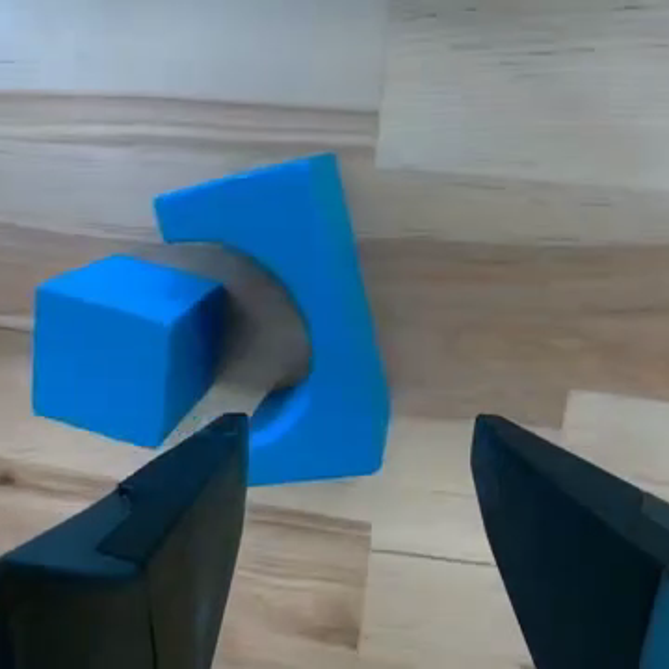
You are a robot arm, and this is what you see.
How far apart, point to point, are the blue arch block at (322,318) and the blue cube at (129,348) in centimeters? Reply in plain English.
Estimated: 4.0cm.
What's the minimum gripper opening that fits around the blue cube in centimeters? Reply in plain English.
4.3cm
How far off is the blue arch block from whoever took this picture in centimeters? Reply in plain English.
11.1cm, roughly.
